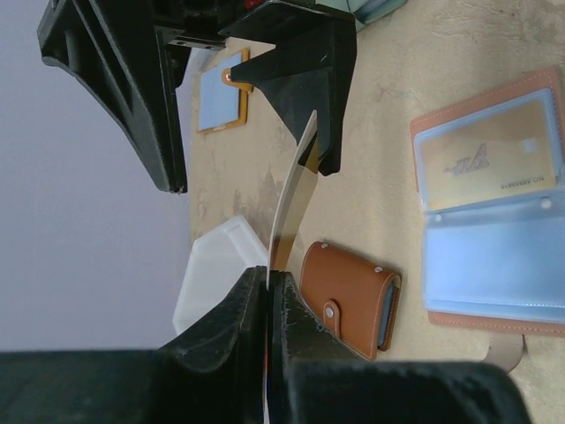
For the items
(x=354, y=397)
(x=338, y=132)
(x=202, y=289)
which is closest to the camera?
(x=354, y=397)

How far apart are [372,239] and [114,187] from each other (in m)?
0.470

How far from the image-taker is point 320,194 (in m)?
0.400

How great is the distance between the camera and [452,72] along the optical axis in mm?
280

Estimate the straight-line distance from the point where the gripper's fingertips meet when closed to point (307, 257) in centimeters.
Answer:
23.9

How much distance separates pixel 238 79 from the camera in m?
0.255

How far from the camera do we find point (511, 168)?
23.6cm

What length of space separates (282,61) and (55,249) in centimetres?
52.8

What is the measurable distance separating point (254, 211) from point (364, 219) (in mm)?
195

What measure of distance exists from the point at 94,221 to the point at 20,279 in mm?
131

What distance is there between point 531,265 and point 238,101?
0.417 meters

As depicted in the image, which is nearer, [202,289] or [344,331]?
[344,331]

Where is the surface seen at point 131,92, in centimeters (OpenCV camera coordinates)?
(-6.1, -4.8, 15.3)

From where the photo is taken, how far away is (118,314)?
0.643m

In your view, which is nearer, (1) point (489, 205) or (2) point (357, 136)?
(1) point (489, 205)

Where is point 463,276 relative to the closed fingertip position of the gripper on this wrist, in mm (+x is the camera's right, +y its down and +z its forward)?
(128, 18, 107)

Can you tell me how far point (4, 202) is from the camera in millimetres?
553

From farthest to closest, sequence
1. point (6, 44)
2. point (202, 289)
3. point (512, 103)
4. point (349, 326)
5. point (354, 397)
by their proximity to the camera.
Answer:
point (6, 44), point (202, 289), point (349, 326), point (512, 103), point (354, 397)

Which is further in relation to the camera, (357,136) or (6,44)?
(6,44)

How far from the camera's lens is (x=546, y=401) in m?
0.226

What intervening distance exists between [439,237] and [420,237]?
26mm

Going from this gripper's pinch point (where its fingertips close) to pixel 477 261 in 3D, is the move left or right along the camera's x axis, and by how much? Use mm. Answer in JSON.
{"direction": "right", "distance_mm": 135}

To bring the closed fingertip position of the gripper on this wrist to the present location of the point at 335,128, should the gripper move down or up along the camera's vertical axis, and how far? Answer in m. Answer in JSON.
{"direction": "up", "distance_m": 0.069}

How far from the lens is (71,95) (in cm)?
60.0

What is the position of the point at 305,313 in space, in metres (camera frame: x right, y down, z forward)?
(0.006, 0.026, 0.096)

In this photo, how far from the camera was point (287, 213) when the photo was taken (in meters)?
0.148

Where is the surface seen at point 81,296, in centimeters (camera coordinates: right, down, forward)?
(-32.1, 13.5, 61.1)
